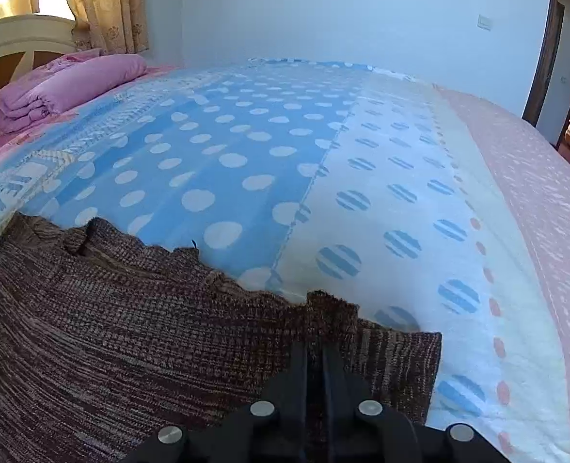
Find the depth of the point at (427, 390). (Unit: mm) about 116 mm
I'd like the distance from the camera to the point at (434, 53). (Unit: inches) about 58.1 in
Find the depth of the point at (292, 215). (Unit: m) about 0.235 m
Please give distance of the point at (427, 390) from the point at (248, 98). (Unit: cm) about 55.4 cm
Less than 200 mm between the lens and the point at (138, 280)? yes
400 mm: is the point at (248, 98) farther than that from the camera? yes
